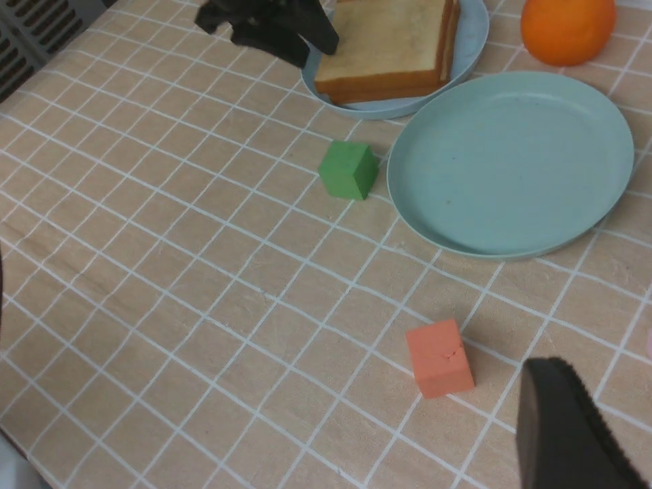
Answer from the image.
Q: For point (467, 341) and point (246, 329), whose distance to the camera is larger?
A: point (246, 329)
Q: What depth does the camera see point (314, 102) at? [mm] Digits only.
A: 612
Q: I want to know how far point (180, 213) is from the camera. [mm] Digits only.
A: 584
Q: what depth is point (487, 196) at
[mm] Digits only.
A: 478
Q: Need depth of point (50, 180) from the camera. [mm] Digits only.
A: 677
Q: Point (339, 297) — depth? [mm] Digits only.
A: 474
